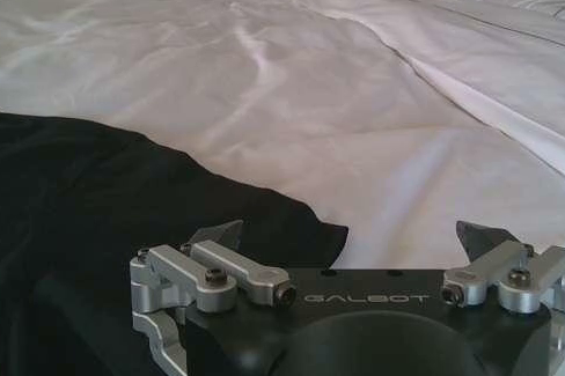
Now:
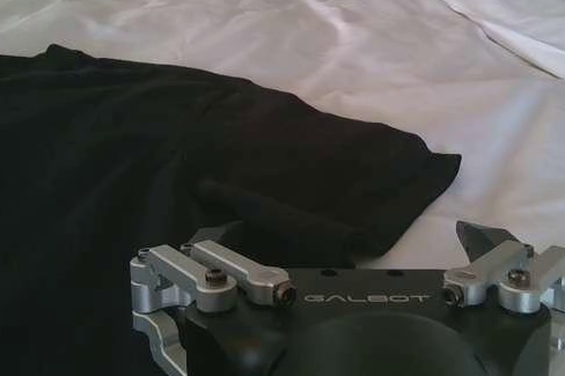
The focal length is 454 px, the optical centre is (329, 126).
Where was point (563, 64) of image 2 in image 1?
[480, 106]
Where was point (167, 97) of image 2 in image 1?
[37, 162]
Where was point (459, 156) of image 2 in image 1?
[345, 228]
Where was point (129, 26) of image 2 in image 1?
[23, 68]
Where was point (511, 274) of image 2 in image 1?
on the gripper
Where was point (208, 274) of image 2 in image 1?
on the gripper
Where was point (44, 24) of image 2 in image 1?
out of view
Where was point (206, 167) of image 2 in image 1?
[56, 254]
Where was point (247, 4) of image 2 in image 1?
[167, 38]
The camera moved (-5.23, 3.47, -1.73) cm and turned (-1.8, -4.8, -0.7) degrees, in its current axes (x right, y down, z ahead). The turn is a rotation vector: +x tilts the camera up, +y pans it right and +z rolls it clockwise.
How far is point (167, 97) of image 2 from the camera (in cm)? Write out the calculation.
In image 1: (37, 162)
Lens distortion: small
Corrected for the turn = (37, 162) rotated by (1.8, 4.8, 0.7) degrees = (88, 143)
Parallax in x = 88 − 167 = -79 px
Pixels from centre = 88 − 329 = -241 px
Depth = (focal length × move right − pixels from centre × move ahead) / parallax = (454 × (-5.23) − (-241) × (-1.73)) / (-79) = (-2374.42 − 416.93) / (-79) = -2791.35 / (-79) = 35.3 cm
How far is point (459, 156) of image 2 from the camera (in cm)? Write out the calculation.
In image 1: (345, 228)
Lens distortion: small
Corrected for the turn = (345, 228) rotated by (1.8, 4.8, 0.7) degrees = (382, 214)
Parallax in x = 382 − 459 = -77 px
Pixels from centre = 382 − 329 = 53 px
Depth = (focal length × move right − pixels from centre × move ahead) / parallax = (454 × (-5.23) − 53 × (-1.73)) / (-77) = (-2374.42 − (-91.69)) / (-77) = -2282.73 / (-77) = 29.6 cm
